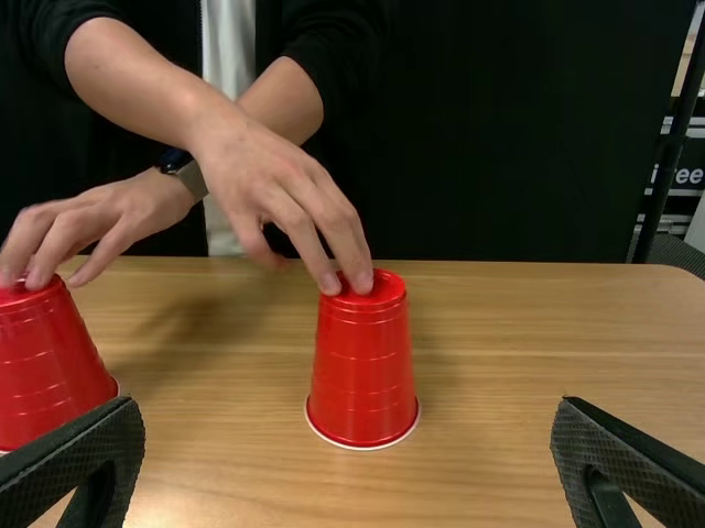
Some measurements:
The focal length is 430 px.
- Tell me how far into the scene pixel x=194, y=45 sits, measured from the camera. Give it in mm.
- 571 millimeters
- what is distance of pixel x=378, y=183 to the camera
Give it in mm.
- 824 millimeters
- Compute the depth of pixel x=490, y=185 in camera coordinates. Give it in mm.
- 856 millimeters
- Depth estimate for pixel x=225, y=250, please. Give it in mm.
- 677 millimeters
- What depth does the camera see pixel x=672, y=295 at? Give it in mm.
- 538 millimeters
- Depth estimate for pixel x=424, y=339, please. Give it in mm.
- 451 millimeters
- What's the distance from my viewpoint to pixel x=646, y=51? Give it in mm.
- 770 millimeters
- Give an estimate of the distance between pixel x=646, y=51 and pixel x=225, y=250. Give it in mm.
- 829 millimeters
